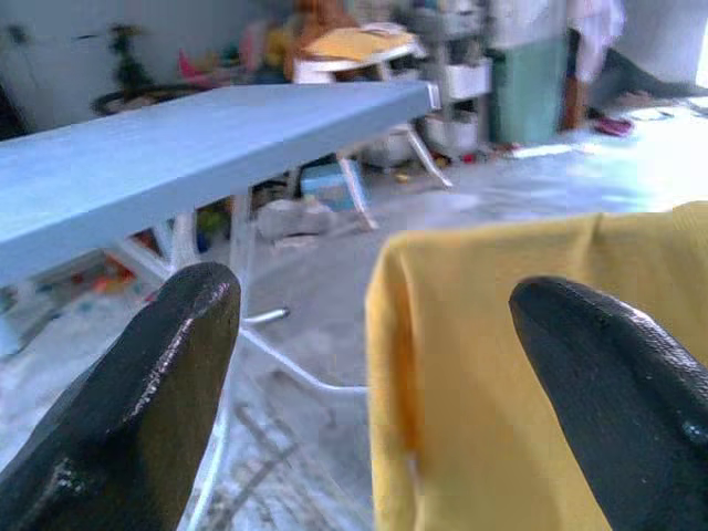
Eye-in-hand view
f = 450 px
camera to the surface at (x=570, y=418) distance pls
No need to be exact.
roughly 8 cm
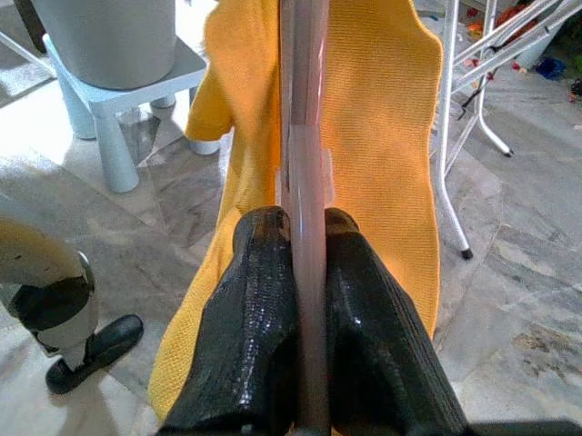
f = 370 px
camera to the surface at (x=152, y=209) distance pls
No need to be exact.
roughly 97 cm
